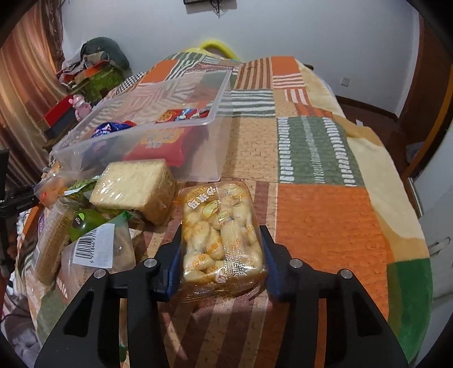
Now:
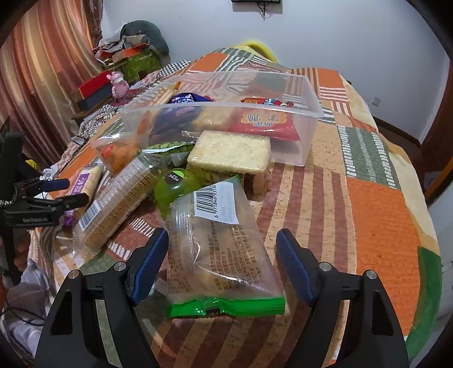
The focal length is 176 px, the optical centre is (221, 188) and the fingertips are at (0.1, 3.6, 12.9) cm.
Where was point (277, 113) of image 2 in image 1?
[173, 130]
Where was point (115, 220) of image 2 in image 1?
[52, 259]
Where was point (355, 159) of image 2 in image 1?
[295, 157]
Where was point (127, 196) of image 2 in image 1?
[54, 238]
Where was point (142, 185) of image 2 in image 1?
[63, 228]
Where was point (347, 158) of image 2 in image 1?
[284, 157]
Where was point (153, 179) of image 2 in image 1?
[70, 222]
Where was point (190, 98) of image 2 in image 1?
[107, 130]
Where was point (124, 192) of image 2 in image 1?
[50, 236]
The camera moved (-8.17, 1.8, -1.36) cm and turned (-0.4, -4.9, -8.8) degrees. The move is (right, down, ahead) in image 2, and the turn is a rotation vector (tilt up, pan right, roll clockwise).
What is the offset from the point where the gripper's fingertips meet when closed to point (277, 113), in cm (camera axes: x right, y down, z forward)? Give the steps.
Match in image 1: (173, 130)
Lens distortion: too large to triangulate
Depth by eye ≈ 14.8 cm
Right of the camera ≈ 5.3 cm
Down from the camera ≈ -7.0 cm
From the fingertips = (right, down, depth) - fingertips = (5.3, -7.0, 14.8) - (0.1, 3.6, 12.9) = (5.2, -10.6, 1.9) cm
Between the fingers? no
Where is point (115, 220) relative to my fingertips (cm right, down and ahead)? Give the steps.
Match in image 1: (52, 259)
Lens distortion: too large to triangulate
Depth by eye ≈ 13.6 cm
Right of the camera ≈ -9.6 cm
Down from the camera ≈ 2.9 cm
From the fingertips = (right, down, depth) - fingertips = (-9.6, 2.9, 13.6) - (0.1, 3.6, 12.9) = (-9.7, -0.7, 0.7) cm
Between the fingers? no
